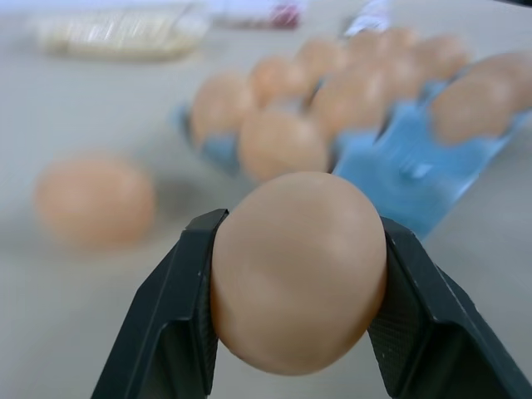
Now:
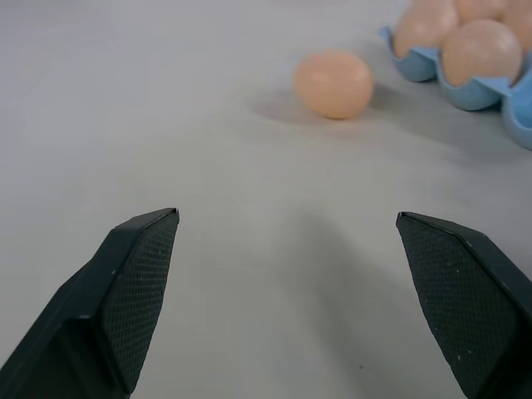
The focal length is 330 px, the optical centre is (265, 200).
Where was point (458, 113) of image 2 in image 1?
hidden
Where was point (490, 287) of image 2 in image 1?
on the gripper
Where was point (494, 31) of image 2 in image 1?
[289, 118]
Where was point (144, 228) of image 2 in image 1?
on the gripper
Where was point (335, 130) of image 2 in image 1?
[104, 260]
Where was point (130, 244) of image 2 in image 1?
on the gripper
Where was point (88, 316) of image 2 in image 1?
on the gripper
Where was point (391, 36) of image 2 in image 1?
[186, 119]
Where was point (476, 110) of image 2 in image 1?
hidden
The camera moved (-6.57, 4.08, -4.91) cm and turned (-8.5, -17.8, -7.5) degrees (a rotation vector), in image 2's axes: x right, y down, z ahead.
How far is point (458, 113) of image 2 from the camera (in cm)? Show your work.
Match in image 1: hidden, so can't triangulate
Depth ~ 20.4 cm
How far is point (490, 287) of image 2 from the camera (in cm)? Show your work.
Match in image 1: it moves with the camera, so can't triangulate
Depth ~ 6.3 cm
